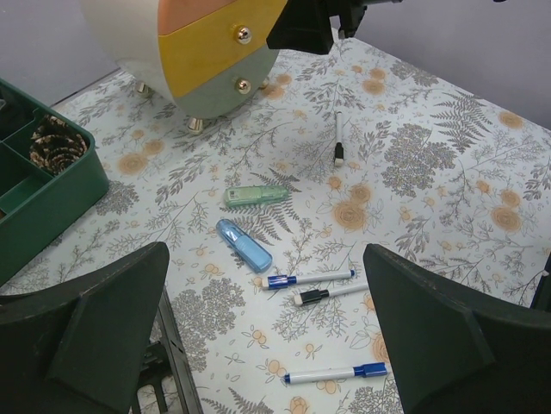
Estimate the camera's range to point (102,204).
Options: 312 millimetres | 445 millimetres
445 millimetres
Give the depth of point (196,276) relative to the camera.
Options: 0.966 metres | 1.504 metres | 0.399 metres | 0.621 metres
0.399 metres
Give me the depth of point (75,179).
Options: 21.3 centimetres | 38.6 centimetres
38.6 centimetres
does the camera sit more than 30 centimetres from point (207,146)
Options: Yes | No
Yes
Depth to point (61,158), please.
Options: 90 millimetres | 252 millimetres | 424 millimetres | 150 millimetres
424 millimetres
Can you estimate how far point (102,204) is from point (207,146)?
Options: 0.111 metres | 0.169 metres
0.169 metres
